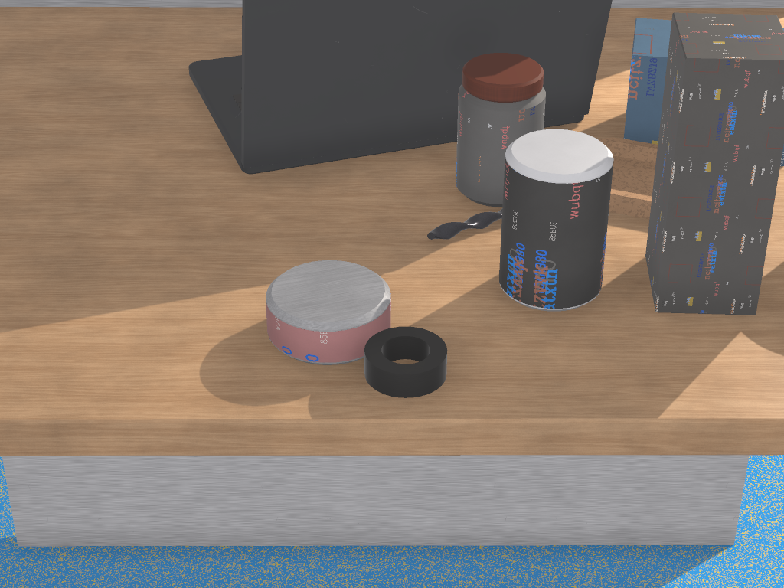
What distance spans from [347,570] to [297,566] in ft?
0.21

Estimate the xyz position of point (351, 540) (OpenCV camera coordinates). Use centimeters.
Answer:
(-5.3, 31.7, 193.8)

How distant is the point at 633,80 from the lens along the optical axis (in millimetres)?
1227

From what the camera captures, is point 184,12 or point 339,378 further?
point 184,12

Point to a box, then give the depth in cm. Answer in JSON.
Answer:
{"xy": [717, 163], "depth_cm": 99.6}

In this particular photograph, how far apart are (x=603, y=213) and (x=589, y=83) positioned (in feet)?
0.91

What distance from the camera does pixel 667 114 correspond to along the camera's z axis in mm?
1032

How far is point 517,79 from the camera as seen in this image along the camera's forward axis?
3.730 ft

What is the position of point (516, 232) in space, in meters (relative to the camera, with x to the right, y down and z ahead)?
(0.086, -0.043, 1.040)

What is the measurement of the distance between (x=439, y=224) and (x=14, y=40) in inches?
20.94

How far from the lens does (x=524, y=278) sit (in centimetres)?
105.3

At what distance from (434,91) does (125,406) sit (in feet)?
1.34

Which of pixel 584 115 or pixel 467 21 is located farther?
pixel 584 115

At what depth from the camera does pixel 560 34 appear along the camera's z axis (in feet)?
4.05

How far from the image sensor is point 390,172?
4.052 feet

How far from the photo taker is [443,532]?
1.93m

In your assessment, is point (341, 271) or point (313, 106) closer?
point (341, 271)

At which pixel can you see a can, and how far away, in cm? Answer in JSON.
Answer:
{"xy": [554, 219], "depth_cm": 101.9}

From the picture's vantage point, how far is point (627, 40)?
146.0cm
